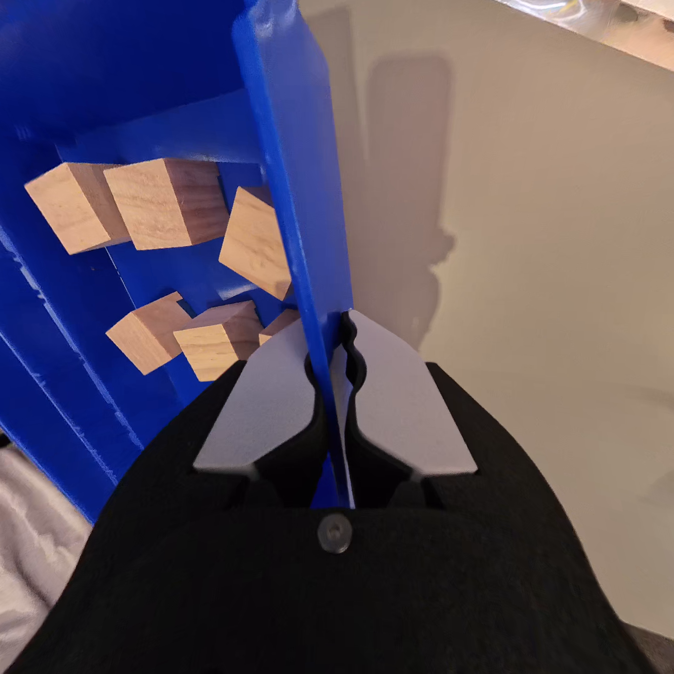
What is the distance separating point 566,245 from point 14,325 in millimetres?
350

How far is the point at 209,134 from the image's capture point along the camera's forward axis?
15.0 centimetres

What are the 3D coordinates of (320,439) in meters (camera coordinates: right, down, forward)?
(-0.004, 0.028, 0.076)

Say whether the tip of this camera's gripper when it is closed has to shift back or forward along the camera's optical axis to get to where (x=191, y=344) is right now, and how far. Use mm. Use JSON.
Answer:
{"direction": "forward", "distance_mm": 31}

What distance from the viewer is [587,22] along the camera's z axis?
0.147 m

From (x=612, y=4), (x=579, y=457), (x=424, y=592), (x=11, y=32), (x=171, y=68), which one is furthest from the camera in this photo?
(x=579, y=457)

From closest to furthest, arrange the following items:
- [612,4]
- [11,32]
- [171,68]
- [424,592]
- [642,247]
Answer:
[424,592], [11,32], [171,68], [612,4], [642,247]

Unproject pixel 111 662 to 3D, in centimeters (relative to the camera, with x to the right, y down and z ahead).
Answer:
(-2.9, 4.1, 3.6)

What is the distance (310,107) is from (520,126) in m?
0.154

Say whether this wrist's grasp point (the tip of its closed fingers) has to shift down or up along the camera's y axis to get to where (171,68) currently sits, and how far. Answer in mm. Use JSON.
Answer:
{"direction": "up", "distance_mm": 103}

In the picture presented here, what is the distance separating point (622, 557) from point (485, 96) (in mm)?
456

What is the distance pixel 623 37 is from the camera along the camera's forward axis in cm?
14.6

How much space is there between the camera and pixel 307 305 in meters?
0.082

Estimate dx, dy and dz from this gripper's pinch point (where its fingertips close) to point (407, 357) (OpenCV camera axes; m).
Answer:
(0.024, 0.017, -0.046)

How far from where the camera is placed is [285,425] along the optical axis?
0.236 ft

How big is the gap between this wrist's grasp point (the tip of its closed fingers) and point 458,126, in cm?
14.5

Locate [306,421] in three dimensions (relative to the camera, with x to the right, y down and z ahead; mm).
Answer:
(-8, 22, 73)

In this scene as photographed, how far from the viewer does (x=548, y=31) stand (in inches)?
5.94

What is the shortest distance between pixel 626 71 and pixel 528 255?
0.099 m

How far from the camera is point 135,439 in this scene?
237 millimetres

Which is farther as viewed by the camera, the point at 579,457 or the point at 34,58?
the point at 579,457

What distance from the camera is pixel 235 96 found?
0.452 feet

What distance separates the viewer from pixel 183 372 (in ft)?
0.799

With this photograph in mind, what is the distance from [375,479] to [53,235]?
0.780 ft

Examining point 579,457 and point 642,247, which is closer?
point 642,247

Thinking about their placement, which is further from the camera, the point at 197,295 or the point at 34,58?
the point at 197,295
